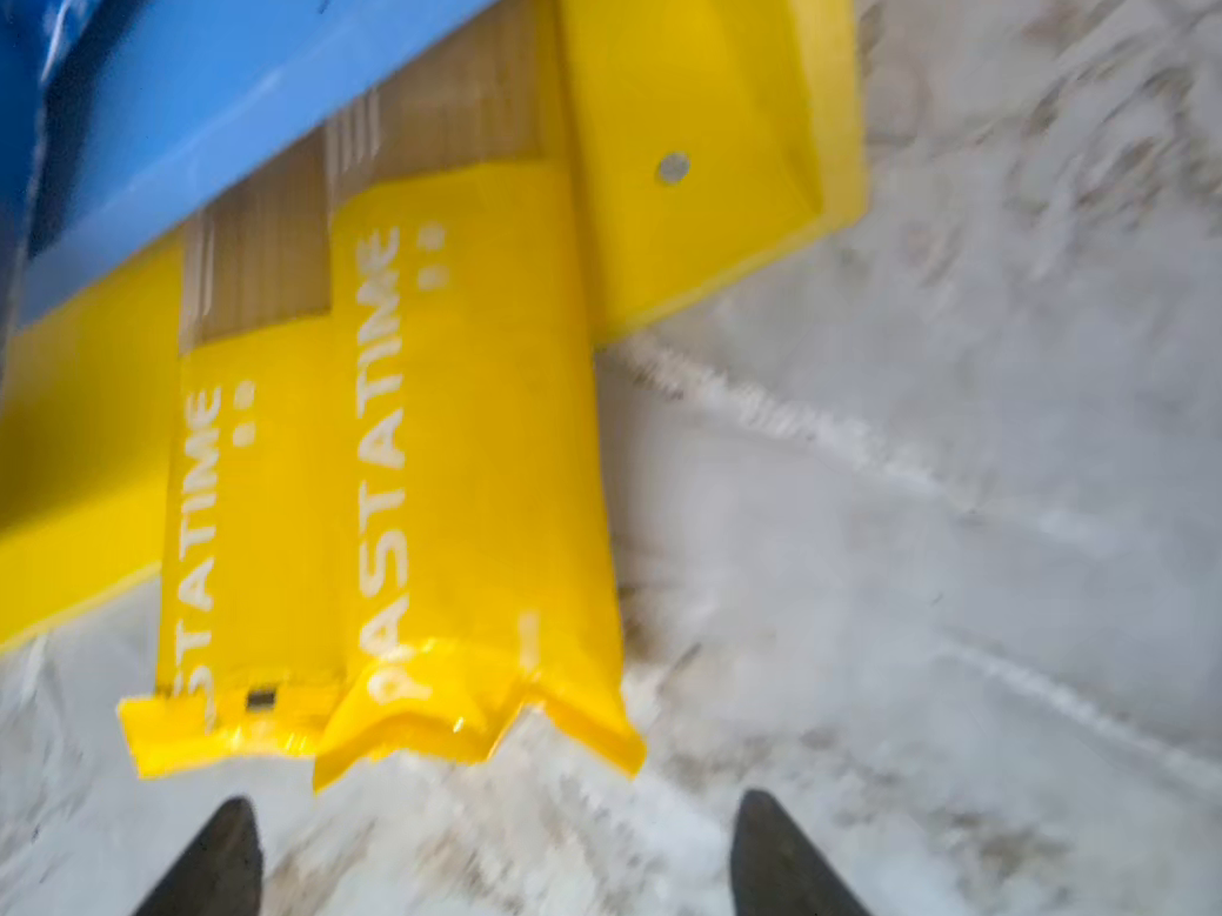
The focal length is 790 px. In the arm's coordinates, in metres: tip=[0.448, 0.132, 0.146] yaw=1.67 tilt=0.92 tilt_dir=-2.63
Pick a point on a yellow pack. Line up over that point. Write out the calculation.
Yellow pack: pixel (478, 569)
Spot straight below the gripper: (724, 756)
Error right in the picture ~ -0.044 m
Error up in the picture ~ 0.042 m
Picture right, in the arm's axes = (cos(yaw), sin(yaw)) = (cos(1.67), sin(1.67)) = (-0.099, 0.995)
Picture up, in the arm's axes = (-sin(yaw), cos(yaw)) = (-0.995, -0.099)
Move = error right * picture right + error up * picture up = -0.044 * (-0.099, 0.995) + 0.042 * (-0.995, -0.099) = (-0.037, -0.048) m
Goal = tip + move = (0.448, 0.132) + (-0.037, -0.048) = (0.411, 0.084) m
Distance to move = sqrt((-0.037)**2 + (-0.048)**2) = 0.061 m
Lined up before the move (within 0.02 m)? 0.061 >= 0.02, so no
